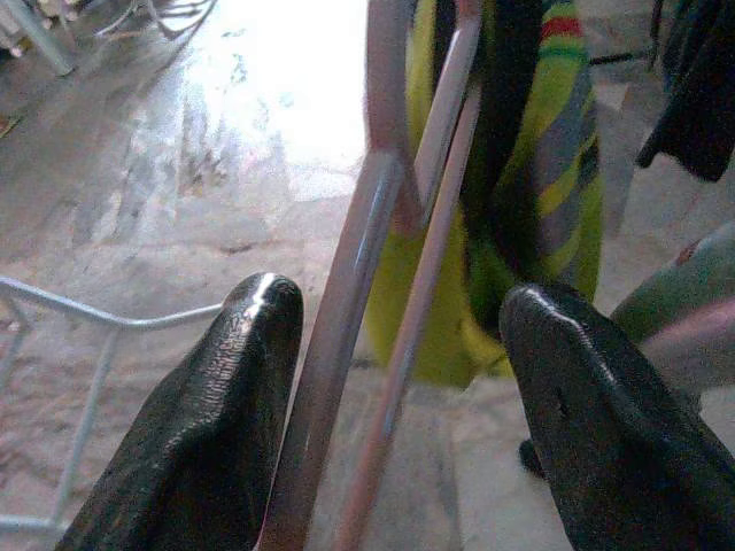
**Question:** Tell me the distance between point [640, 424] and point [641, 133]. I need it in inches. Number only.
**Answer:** 44.7

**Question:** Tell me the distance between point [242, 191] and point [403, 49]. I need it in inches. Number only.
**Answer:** 43.3

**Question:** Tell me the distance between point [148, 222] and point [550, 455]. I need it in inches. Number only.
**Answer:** 48.3

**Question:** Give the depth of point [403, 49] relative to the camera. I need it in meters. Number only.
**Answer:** 0.103

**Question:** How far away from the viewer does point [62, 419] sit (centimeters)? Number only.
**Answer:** 89.5

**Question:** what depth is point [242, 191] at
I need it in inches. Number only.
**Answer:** 44.9

